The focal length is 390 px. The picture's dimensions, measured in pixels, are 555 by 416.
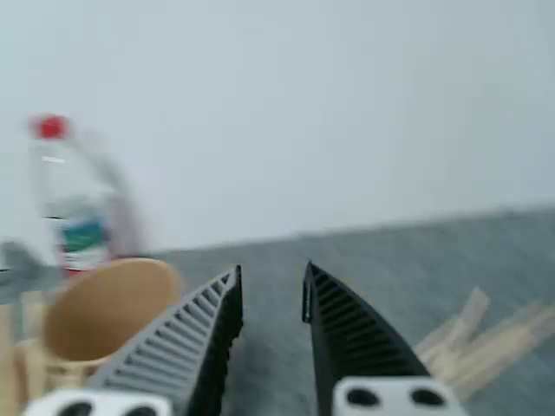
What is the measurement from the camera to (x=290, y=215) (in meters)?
0.560

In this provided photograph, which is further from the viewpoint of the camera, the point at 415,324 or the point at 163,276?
the point at 415,324

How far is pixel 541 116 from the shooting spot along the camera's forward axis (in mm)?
536

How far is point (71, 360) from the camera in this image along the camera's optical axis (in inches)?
8.26

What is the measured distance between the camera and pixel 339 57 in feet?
1.531

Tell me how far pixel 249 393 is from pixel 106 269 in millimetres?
196

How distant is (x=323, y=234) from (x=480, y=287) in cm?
21.2

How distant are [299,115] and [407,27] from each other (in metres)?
0.160

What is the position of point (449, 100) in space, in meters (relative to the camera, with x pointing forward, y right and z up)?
(0.511, 0.226, 0.140)

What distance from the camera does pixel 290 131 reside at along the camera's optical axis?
50.1cm

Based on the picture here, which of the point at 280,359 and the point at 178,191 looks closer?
the point at 280,359

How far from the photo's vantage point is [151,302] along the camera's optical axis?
0.804 ft

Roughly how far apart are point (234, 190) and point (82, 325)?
0.319m

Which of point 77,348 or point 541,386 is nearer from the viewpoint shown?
point 77,348

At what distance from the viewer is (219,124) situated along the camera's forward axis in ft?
1.593

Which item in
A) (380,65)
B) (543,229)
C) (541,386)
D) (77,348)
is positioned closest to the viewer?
(77,348)

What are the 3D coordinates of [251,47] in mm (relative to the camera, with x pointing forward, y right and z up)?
(449, -28, 185)

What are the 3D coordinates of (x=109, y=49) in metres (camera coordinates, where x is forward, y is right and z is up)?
(0.435, -0.184, 0.176)

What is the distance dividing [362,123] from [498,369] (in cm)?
31.2

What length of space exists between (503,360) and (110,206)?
0.477 m

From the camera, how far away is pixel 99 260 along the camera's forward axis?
45.3 centimetres

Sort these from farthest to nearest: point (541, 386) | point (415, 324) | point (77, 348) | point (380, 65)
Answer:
1. point (380, 65)
2. point (415, 324)
3. point (541, 386)
4. point (77, 348)

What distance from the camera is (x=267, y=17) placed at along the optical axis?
1.434 feet
